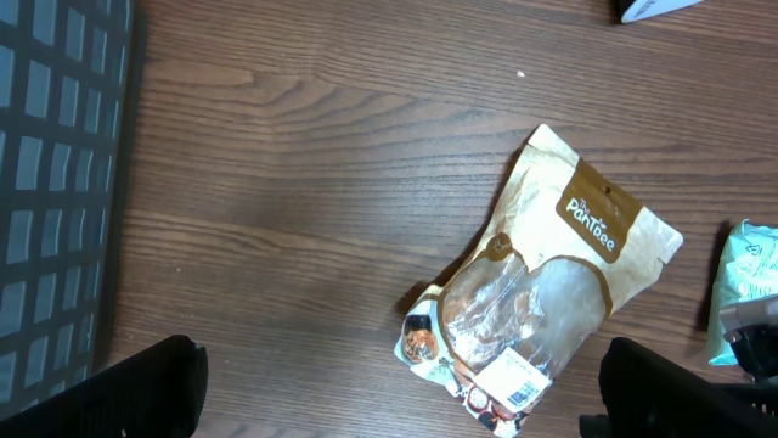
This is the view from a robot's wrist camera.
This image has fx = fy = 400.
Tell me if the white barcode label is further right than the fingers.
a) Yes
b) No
a)
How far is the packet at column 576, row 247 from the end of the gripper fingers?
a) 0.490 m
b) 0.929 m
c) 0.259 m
c)
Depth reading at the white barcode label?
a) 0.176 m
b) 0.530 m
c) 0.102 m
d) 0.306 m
d)
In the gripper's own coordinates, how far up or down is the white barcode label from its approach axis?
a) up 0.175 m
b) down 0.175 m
b)
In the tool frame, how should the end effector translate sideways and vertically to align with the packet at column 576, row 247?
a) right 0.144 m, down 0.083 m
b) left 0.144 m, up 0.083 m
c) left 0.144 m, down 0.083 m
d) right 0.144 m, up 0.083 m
a)
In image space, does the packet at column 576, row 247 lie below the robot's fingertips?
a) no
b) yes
a)
